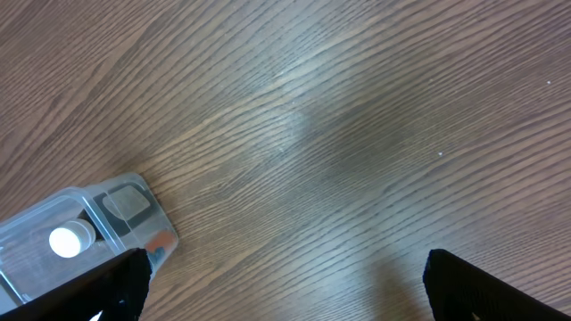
1. Check if pixel column 523, row 121 is closer to camera than pixel column 225, row 284.
yes
2. Report the depth value at pixel column 197, row 282. Tell me briefly.
Close to 39 cm.
3. So how far away from us is pixel column 309, row 67 in this picture? Tell me briefly.
30 cm from the camera.
